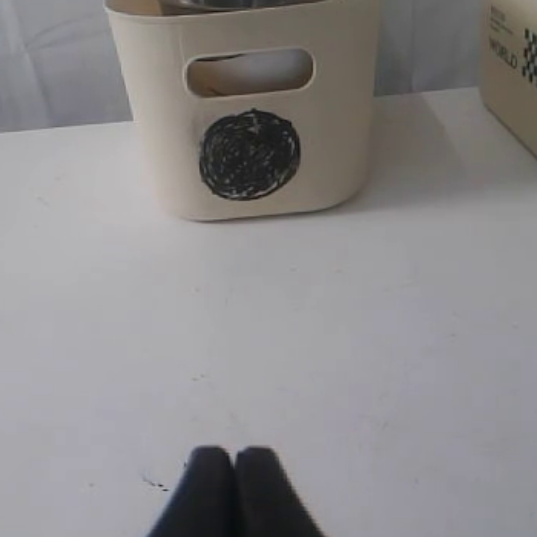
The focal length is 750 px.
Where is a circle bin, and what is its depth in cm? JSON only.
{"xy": [250, 100], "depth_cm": 46.7}
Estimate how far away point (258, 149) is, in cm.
48.9
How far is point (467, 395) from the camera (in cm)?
36.4
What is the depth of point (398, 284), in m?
0.449
